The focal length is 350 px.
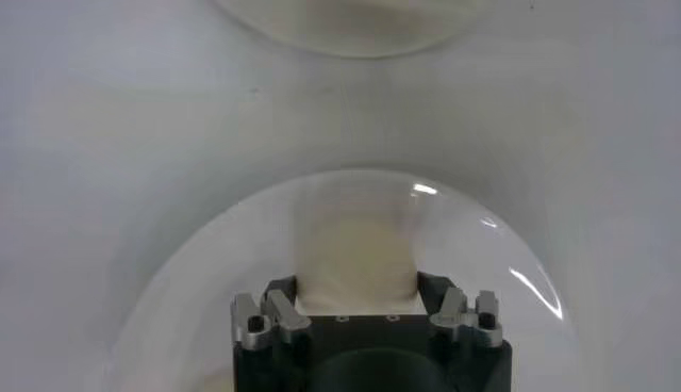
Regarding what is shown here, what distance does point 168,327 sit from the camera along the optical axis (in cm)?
21.9

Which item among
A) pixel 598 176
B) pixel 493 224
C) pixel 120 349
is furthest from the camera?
pixel 598 176

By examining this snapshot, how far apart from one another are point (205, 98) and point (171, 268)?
0.116 metres

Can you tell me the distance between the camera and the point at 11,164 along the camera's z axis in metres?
0.223

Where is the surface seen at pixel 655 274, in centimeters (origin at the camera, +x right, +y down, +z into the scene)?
(25.1, 5.7, 27.8)

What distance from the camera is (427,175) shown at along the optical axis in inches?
10.16

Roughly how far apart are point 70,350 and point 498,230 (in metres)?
0.294

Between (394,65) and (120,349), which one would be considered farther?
(394,65)

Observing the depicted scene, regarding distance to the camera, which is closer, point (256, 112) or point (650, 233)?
point (256, 112)

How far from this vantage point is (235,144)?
0.796 feet

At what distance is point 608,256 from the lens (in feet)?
0.899

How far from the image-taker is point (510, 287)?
0.821 feet

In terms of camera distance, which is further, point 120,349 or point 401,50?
point 401,50

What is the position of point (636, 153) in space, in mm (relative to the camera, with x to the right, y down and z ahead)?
(240, -40, 283)

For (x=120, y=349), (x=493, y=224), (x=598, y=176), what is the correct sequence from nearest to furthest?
(x=120, y=349) → (x=493, y=224) → (x=598, y=176)

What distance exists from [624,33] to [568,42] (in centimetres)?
5.2

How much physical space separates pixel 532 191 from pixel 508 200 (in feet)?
0.073

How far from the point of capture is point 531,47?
0.277 meters

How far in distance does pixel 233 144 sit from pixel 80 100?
10.4 centimetres

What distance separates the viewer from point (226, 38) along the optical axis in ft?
0.808

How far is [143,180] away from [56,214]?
2.24 inches

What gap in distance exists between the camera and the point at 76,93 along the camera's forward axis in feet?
0.759

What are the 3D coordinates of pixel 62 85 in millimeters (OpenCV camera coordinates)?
(-187, -78, 230)
